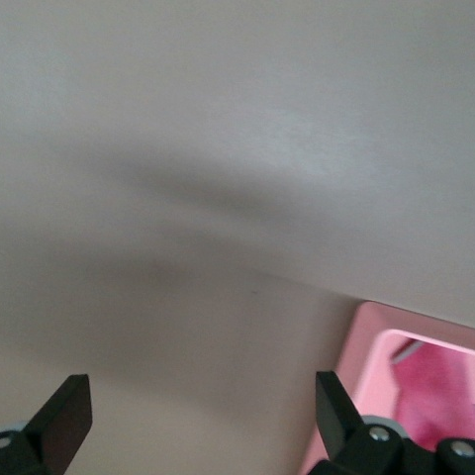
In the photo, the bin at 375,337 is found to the right of the gripper.
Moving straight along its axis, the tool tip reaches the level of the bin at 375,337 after 164 mm.
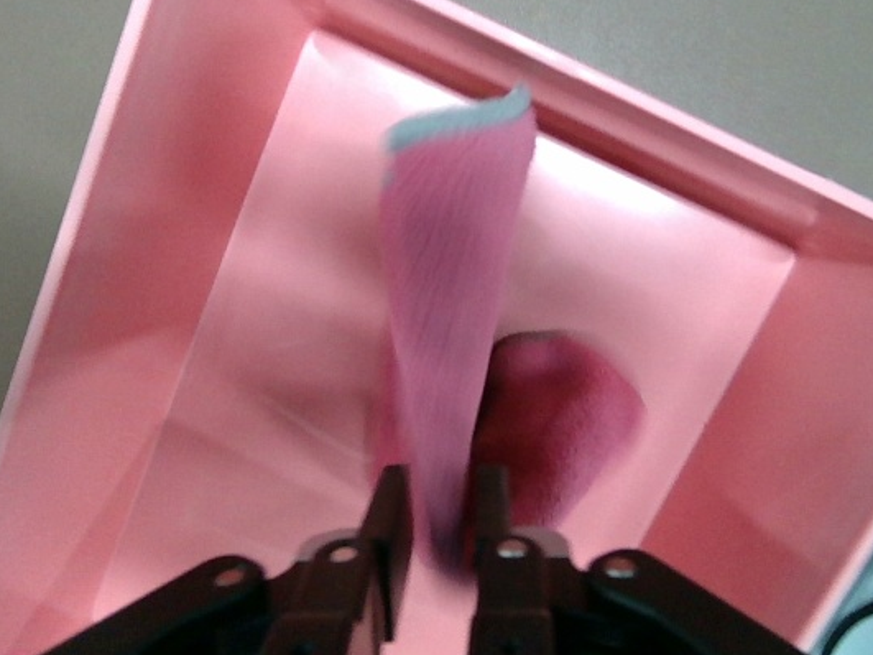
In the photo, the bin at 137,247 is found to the left of the gripper.
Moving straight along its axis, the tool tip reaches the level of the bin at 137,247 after 43 mm.
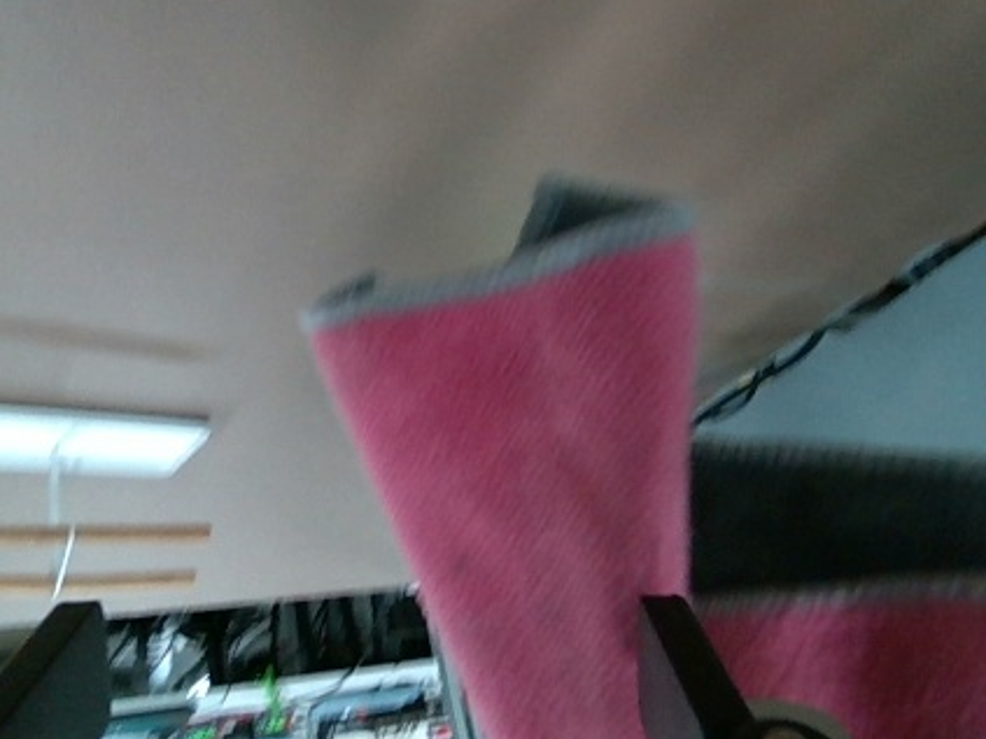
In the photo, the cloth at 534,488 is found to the right of the gripper.
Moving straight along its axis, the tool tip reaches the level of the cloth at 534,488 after 6 mm.
